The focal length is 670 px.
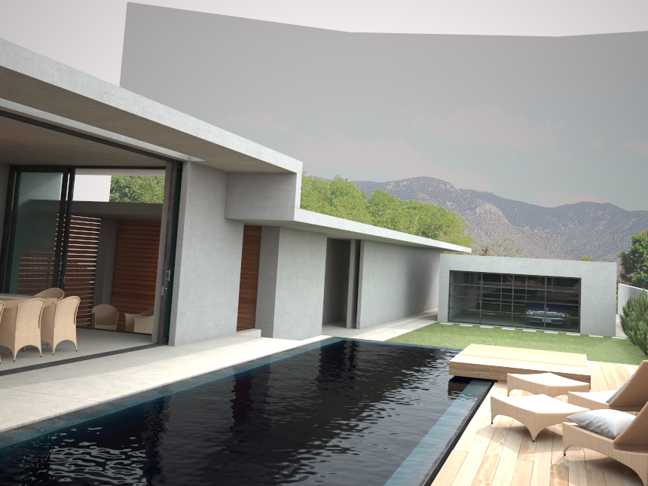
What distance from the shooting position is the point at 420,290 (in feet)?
103

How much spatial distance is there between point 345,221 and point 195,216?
4460 mm

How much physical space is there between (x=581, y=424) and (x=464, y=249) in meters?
28.5

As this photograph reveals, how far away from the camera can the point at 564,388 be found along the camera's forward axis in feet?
27.2

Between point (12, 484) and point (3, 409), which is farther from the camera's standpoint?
point (3, 409)

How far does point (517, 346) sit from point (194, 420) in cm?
1480

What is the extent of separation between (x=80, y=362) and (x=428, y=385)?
16.3ft

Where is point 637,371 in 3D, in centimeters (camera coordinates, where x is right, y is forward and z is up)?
(323, 685, -131)

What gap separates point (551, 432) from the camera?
23.2 feet

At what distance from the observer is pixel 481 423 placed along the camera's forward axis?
7327 millimetres

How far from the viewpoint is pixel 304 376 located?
9626 mm

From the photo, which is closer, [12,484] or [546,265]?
[12,484]

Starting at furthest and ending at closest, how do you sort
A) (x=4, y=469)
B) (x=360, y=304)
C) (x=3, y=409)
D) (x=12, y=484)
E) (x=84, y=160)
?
(x=360, y=304)
(x=84, y=160)
(x=3, y=409)
(x=4, y=469)
(x=12, y=484)

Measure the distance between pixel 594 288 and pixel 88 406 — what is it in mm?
22248

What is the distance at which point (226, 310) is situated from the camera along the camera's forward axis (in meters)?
13.6

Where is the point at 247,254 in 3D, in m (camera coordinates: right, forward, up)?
(-2.00, 17.60, -0.29)

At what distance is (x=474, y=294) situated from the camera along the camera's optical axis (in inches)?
1069

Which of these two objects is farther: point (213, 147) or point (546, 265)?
point (546, 265)

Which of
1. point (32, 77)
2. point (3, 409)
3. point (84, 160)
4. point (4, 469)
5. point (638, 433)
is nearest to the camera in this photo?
point (4, 469)

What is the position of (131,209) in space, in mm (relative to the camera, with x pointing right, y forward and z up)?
(-4008, 14024, 701)

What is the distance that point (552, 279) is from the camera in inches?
1028

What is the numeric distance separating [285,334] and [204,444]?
10.5m

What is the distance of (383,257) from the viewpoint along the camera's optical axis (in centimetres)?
2491
